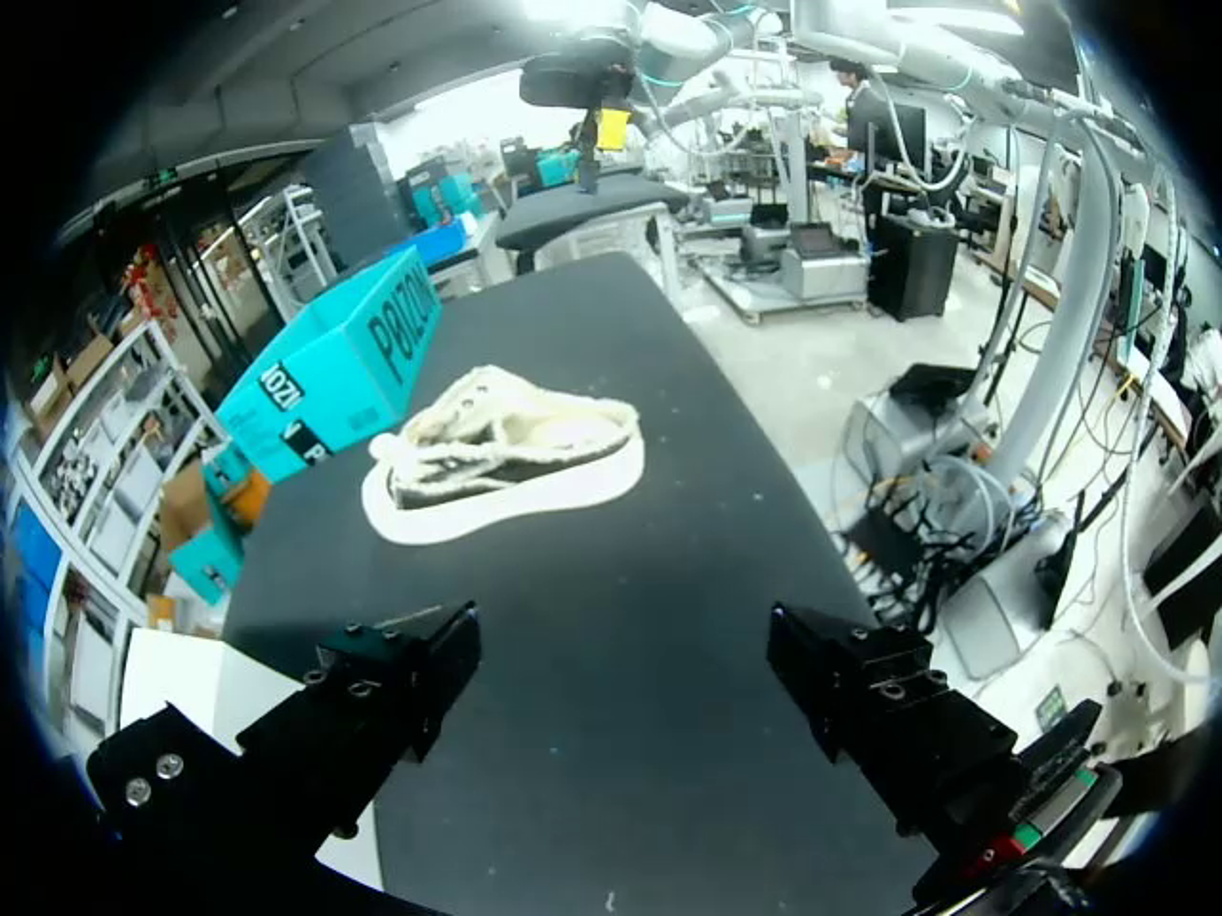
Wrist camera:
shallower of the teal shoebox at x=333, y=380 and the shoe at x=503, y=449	shoe
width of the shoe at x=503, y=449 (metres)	0.13
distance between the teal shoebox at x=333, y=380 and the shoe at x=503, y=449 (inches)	13
